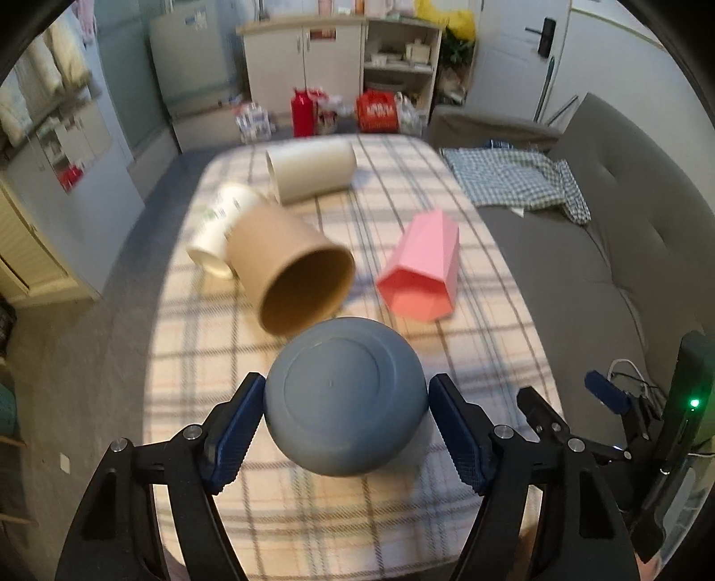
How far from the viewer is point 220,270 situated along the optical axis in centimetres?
25.9

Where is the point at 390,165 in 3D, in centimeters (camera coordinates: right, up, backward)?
(6.7, 21.6, -38.1)

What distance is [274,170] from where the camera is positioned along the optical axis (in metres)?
0.273

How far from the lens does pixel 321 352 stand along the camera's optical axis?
0.118 metres

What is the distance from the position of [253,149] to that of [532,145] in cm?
101.5

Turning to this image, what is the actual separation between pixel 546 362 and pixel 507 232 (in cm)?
50.2

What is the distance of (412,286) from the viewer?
0.857 feet

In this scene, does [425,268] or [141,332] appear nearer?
[425,268]

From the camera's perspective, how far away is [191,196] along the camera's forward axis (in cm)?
117.5

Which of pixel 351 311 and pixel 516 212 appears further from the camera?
pixel 516 212

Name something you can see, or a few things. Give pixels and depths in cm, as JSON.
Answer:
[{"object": "cylindrical cup", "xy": [313, 174], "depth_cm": 29.4}, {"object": "bench", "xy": [358, 514], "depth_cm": 16.3}, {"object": "faceted cup", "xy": [425, 273], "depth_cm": 19.7}, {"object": "paper cup", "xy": [219, 228], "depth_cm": 23.1}, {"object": "paper tub", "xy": [295, 273], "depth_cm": 26.4}]

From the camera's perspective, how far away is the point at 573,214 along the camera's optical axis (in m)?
0.636

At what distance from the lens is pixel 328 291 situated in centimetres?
24.9

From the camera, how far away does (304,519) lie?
15.9 cm

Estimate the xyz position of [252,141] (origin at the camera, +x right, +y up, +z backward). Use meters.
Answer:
(-0.602, 1.046, -1.447)

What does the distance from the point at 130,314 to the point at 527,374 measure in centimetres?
117.6

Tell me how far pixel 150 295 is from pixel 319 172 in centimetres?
92.9

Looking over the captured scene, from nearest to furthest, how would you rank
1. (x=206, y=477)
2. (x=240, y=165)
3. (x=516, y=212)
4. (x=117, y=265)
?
1. (x=206, y=477)
2. (x=240, y=165)
3. (x=516, y=212)
4. (x=117, y=265)
